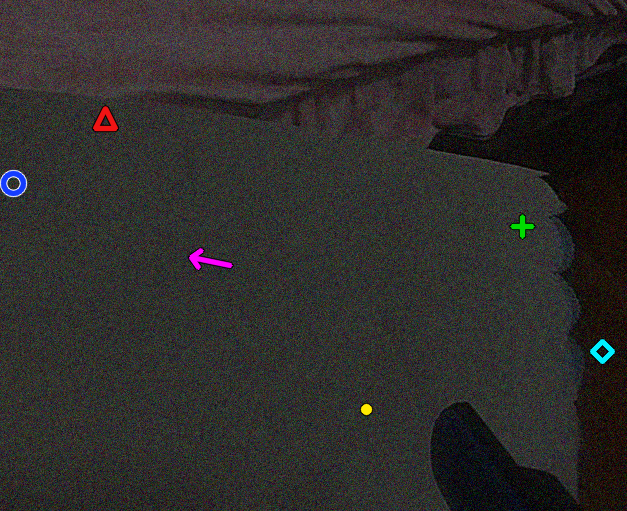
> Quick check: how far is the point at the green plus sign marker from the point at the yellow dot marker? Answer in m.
0.14 metres.
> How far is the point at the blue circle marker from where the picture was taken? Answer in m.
0.27 metres.
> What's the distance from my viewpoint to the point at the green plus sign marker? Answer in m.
0.29 metres.
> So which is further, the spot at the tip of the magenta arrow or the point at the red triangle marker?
The point at the red triangle marker.
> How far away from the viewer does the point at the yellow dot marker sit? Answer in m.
0.20 metres.
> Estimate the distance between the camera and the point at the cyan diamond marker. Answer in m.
0.91 metres.
